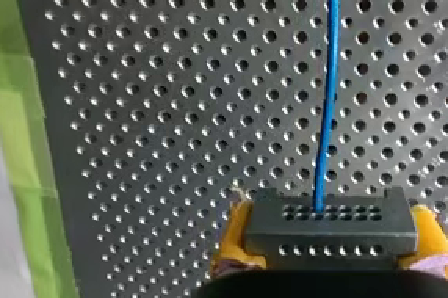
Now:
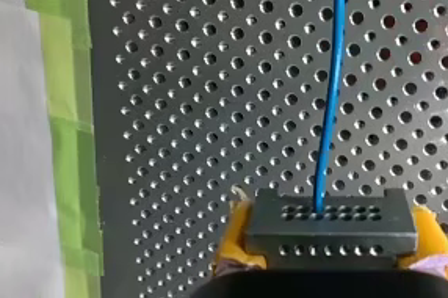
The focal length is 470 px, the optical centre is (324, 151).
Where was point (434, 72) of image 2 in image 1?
[412, 81]
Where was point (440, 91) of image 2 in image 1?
[420, 99]
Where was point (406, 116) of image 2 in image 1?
[390, 126]
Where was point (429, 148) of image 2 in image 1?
[415, 153]
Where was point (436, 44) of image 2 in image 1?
[410, 54]
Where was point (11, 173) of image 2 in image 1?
out of view
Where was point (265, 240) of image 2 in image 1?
on the gripper
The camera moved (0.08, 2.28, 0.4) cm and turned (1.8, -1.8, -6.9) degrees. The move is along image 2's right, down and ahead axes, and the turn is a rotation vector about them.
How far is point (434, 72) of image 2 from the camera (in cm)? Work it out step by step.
In image 1: (412, 81)
Lens distortion: small
With the camera's turn undone = (412, 81) rotated by (-1.8, 1.8, 6.9) degrees = (434, 108)
Shift in y = 108 - 72 = 36 px
Pixels from centre = 108 - 151 = -43 px
Depth = (focal length · move down - pixels from centre · move ahead) / shift = (470 · 2.28 - (-43) · 0.4) / 36 = (1071.6 - (-17.2)) / 36 = 1088.8 / 36 = 30.2 cm
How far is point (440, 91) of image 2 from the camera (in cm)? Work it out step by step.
In image 1: (420, 99)
Lens distortion: small
With the camera's turn undone = (420, 99) rotated by (-1.8, 1.8, 6.9) degrees = (440, 126)
Shift in y = 126 - 91 = 35 px
Pixels from centre = 126 - 151 = -25 px
Depth = (focal length · move down - pixels from centre · move ahead) / shift = (470 · 2.28 - (-25) · 0.4) / 35 = (1071.6 - (-10)) / 35 = 1081.6 / 35 = 30.9 cm
